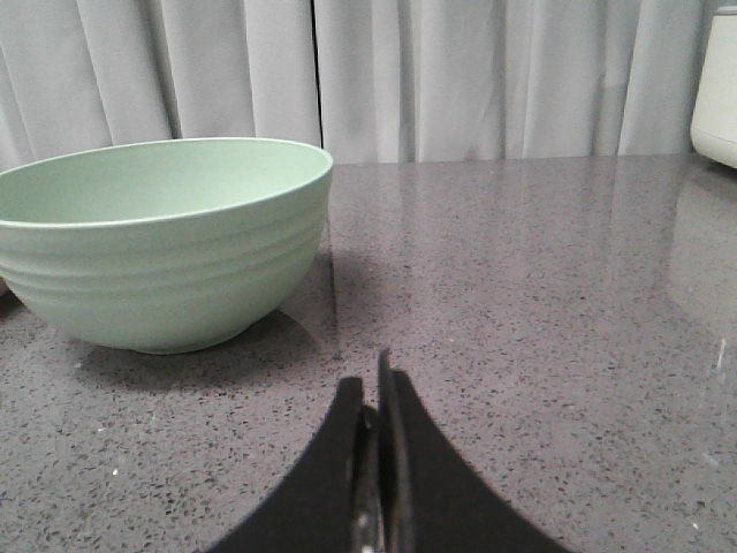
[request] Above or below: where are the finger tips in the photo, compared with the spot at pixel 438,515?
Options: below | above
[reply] above
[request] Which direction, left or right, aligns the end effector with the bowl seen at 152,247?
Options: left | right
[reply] left
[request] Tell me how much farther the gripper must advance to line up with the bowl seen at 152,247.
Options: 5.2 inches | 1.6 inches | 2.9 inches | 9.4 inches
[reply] 5.2 inches
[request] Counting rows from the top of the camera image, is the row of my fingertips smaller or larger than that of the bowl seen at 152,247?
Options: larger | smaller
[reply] larger
